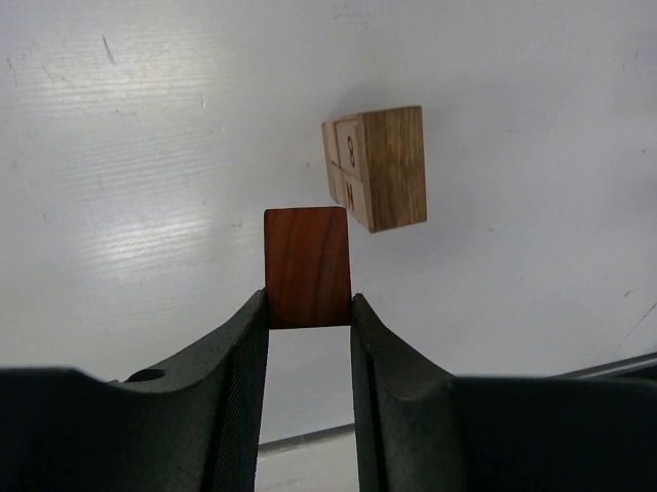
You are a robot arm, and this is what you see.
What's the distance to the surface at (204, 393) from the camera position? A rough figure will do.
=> From the lens, the surface at (204, 393) is about 63 millimeters away.
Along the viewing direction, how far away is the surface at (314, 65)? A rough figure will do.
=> The distance between the lens and the surface at (314, 65) is 301 millimeters.
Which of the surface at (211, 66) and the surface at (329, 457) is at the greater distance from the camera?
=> Of the surface at (211, 66) and the surface at (329, 457), the more remote from the camera is the surface at (329, 457).
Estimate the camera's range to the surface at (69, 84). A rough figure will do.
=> Relative to the camera, the surface at (69, 84) sits at a depth of 279 millimeters.
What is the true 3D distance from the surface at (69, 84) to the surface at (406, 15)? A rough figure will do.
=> The 3D distance between the surface at (69, 84) and the surface at (406, 15) comes to 249 millimeters.
